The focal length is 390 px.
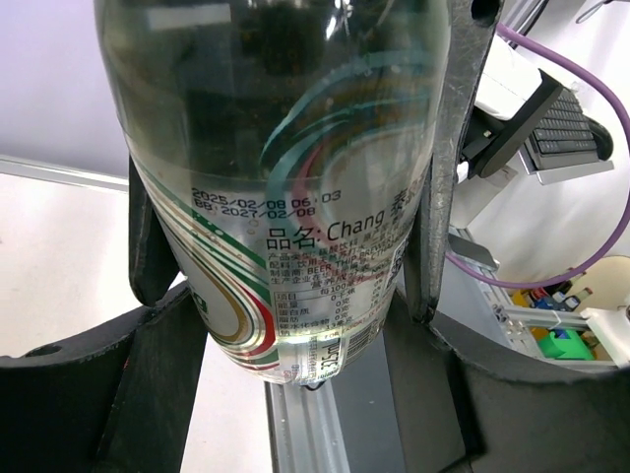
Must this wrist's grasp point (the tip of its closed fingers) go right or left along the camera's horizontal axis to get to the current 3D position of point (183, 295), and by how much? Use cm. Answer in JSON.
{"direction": "left", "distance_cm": 3.4}

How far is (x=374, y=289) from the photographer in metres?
0.09

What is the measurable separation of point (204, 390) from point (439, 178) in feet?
1.46

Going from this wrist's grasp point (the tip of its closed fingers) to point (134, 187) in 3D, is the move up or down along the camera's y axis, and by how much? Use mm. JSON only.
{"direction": "up", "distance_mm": 30}

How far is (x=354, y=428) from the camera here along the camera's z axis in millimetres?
502

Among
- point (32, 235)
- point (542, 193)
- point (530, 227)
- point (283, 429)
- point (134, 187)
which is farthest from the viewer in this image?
point (530, 227)

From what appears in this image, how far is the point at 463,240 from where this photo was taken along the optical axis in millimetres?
944

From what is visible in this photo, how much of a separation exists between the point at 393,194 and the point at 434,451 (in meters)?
0.06

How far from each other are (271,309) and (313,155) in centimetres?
4.1

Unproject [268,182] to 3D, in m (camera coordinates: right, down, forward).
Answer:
(-0.008, -0.009, 0.065)

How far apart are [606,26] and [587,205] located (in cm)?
54.1

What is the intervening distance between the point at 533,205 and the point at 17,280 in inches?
46.18

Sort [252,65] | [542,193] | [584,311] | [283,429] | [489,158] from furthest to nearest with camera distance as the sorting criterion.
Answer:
[542,193] → [584,311] → [283,429] → [489,158] → [252,65]

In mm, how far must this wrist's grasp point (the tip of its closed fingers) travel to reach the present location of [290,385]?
399

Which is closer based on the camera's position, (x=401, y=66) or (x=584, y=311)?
(x=401, y=66)

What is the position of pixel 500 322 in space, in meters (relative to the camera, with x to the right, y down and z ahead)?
(0.386, 0.173, 0.791)

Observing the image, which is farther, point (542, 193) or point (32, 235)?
point (542, 193)

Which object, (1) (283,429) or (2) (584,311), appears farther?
(2) (584,311)

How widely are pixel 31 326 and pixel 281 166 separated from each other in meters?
0.49

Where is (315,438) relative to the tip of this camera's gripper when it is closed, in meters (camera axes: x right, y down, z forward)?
(0.008, 0.227, 0.322)

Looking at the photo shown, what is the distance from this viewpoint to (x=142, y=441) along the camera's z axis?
88 mm

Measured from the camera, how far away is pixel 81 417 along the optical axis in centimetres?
6.5

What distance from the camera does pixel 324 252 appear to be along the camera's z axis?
7.7 cm

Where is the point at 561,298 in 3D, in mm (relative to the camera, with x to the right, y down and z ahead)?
(870, 207, 1339)

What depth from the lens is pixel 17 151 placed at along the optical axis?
0.61 metres

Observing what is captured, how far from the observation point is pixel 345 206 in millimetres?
71

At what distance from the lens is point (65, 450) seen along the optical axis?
6.5 cm
